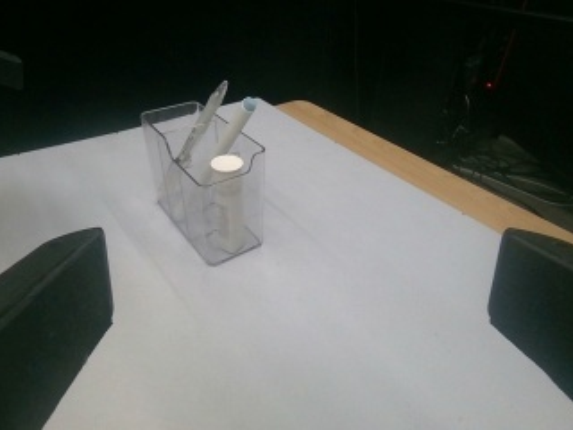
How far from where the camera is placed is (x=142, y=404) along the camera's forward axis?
0.241 metres

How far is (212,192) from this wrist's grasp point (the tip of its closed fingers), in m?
0.198

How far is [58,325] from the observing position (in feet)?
0.216

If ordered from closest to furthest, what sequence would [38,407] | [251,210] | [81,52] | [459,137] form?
1. [38,407]
2. [251,210]
3. [81,52]
4. [459,137]

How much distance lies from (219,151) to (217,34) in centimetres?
93.9

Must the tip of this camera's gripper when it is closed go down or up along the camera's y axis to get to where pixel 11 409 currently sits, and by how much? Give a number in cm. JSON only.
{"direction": "down", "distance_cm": 2.0}

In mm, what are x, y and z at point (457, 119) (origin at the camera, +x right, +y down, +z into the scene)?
(789, -445, 1862)

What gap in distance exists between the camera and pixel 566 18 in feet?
3.035

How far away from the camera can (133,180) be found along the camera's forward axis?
17.63 inches

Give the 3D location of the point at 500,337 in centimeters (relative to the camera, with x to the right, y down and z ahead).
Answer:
(16.2, 9.3, 30.7)

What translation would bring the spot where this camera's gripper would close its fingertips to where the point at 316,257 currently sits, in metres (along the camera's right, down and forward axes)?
(0.026, 0.031, 0.253)

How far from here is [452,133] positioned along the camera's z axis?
1.864 meters

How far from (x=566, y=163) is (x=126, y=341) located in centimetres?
194.7

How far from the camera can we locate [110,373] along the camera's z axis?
25.6 centimetres

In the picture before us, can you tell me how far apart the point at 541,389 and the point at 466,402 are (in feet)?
0.182

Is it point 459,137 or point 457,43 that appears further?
point 459,137

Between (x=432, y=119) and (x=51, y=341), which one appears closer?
(x=51, y=341)

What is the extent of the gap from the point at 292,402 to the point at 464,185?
0.382 meters

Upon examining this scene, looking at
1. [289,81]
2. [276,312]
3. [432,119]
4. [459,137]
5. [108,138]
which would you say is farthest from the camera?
[459,137]

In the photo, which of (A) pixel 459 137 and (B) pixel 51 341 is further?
(A) pixel 459 137

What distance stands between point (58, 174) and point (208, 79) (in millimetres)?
822

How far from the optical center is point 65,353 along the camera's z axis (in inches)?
2.68

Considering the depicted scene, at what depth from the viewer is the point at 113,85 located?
3.225ft

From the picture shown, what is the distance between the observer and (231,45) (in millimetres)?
1183

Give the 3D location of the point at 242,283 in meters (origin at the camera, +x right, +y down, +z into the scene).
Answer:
(-0.038, 0.059, 0.331)

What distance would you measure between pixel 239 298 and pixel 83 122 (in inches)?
34.33

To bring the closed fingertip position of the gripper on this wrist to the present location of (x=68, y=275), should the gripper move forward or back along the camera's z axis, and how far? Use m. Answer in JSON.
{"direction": "back", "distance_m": 0.044}
